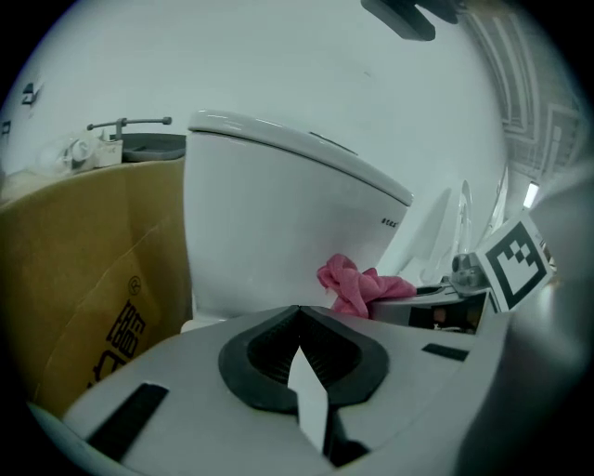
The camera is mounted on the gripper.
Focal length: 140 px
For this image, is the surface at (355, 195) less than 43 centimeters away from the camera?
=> Yes
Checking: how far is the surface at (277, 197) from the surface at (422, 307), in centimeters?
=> The distance is about 18.6 centimeters.
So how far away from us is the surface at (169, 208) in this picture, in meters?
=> 0.237 meters.
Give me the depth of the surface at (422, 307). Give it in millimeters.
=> Close to 93 millimeters.
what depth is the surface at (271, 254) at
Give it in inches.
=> Around 7.7 inches.
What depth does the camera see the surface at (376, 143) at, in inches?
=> 13.7 inches.
